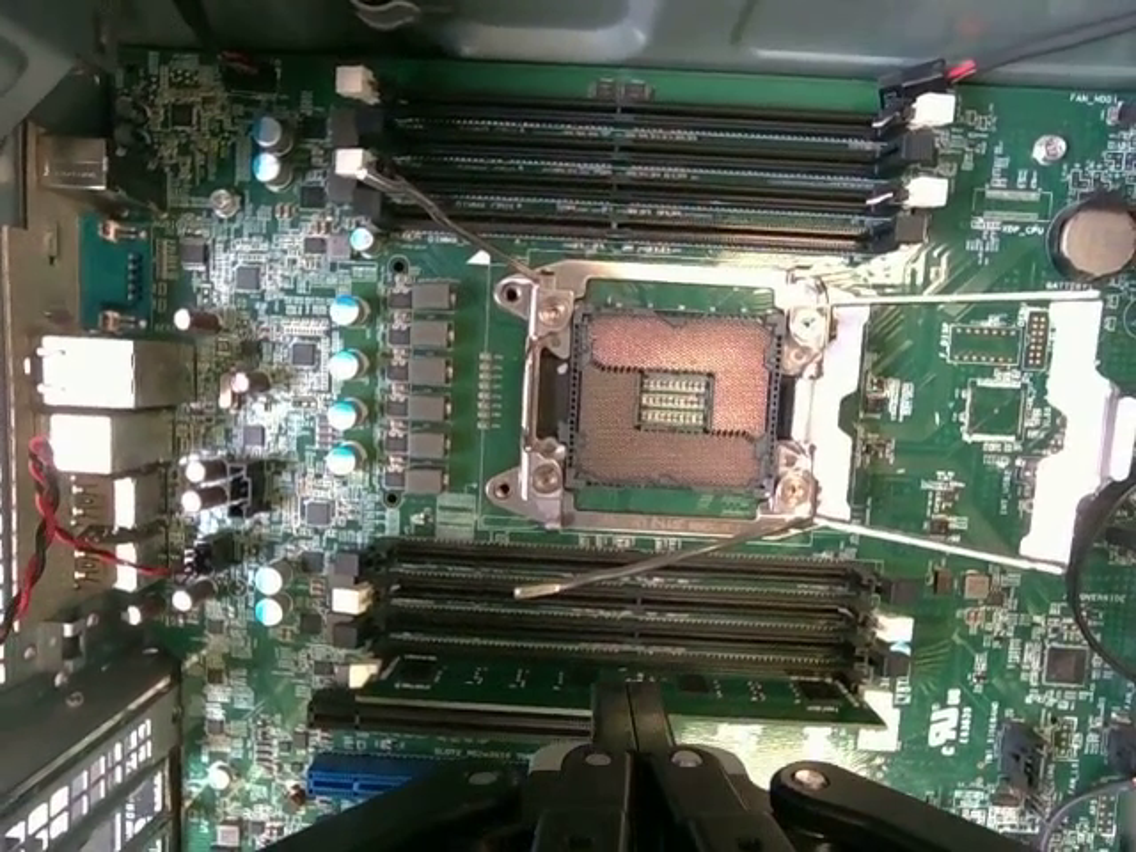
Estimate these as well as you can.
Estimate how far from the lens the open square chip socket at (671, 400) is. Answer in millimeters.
200 millimeters

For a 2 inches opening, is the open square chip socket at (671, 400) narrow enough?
no

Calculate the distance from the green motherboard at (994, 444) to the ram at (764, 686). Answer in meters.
0.097 meters

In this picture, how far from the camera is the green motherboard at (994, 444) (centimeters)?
20.1 centimeters

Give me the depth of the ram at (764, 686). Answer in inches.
7.8 inches

